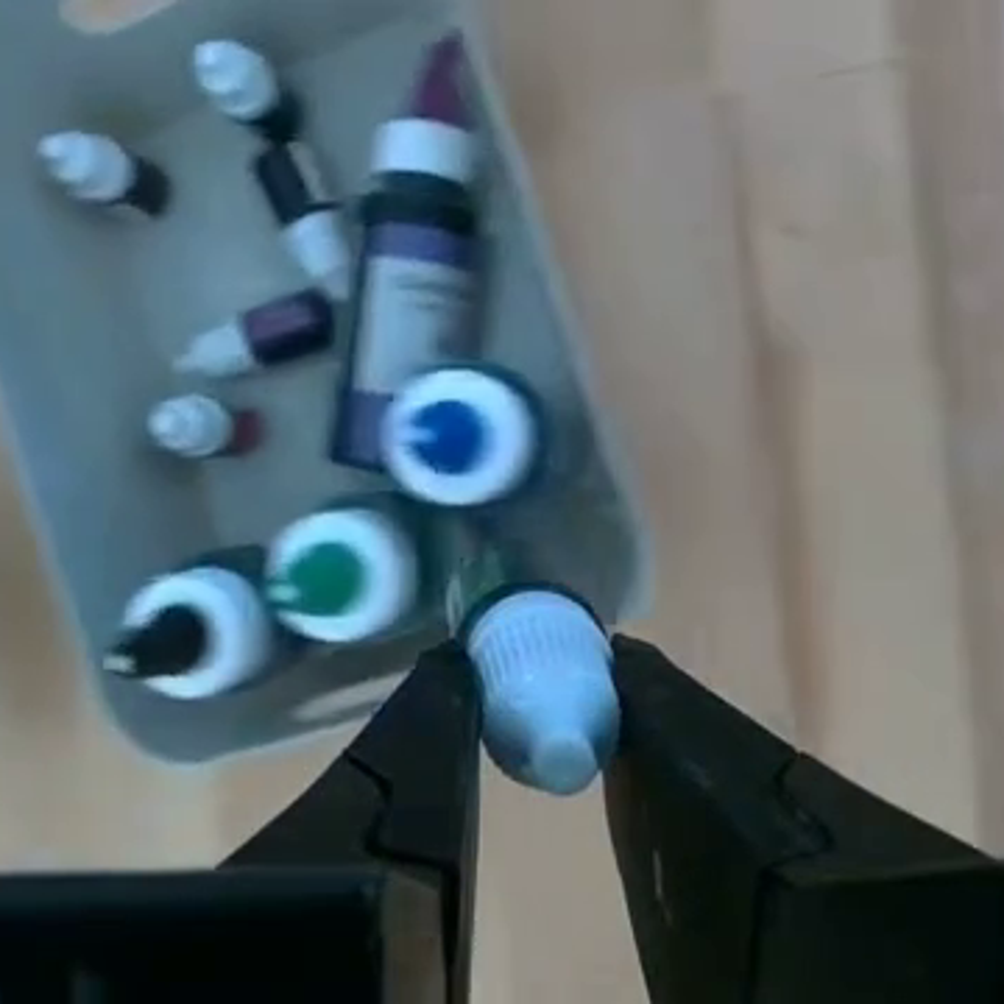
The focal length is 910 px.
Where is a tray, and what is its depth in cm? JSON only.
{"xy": [23, 263], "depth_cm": 23.8}
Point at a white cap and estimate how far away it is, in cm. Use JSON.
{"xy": [545, 665], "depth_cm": 9.2}
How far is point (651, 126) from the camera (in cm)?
25.9
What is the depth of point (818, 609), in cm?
25.8
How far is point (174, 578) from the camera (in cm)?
19.5
